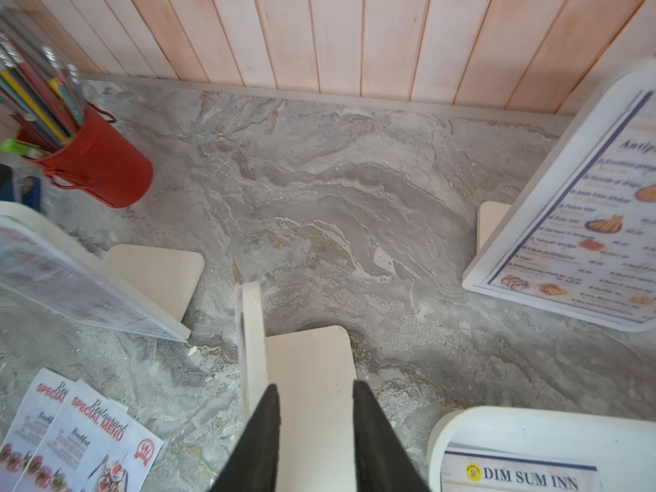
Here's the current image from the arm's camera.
What's the camera depth reading for point [299, 463]?
1) 77 millimeters
2) 284 millimeters
3) 148 millimeters
Answer: 2
distance camera point [291, 370]
1) 108 millimeters
2) 525 millimeters
3) 182 millimeters
4) 309 millimeters
Answer: 4
Point [282, 462] is how far from the camera?
1) 425 millimeters
2) 286 millimeters
Answer: 2
depth of point [211, 244]
1) 811 millimeters
2) 376 millimeters
3) 3766 millimeters
4) 1748 millimeters
Answer: 2
What's the depth of point [205, 180] in this frame?
1) 669 millimeters
2) 253 millimeters
3) 412 millimeters
Answer: 3
How far into the scene is point [646, 466], counting from the camera?
1) 1153 millimeters
2) 115 millimeters
3) 248 millimeters
4) 535 millimeters
Answer: 3
Tell me the distance from the viewpoint to point [412, 70].
1) 120 millimeters
2) 393 millimeters
3) 217 millimeters
Answer: 2
I'd like to know the distance between point [412, 70] and point [205, 180].
1) 43 millimeters
2) 339 millimeters
3) 171 millimeters
4) 86 millimeters
Answer: 2
